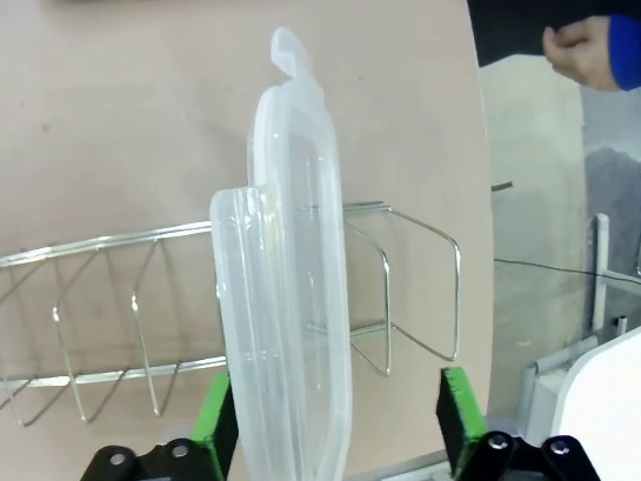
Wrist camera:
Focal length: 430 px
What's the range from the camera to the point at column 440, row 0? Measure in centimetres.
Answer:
Its depth is about 27.4 cm.
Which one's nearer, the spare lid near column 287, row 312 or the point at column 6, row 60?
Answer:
The spare lid near column 287, row 312, it seems.
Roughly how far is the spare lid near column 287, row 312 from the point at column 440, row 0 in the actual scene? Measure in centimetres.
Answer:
My estimate is 27.2 cm.
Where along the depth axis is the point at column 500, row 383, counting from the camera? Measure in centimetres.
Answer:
143.9 cm from the camera.
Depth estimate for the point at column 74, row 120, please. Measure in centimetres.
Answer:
Estimated at 23.2 cm.
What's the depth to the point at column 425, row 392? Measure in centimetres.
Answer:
31.7 cm.
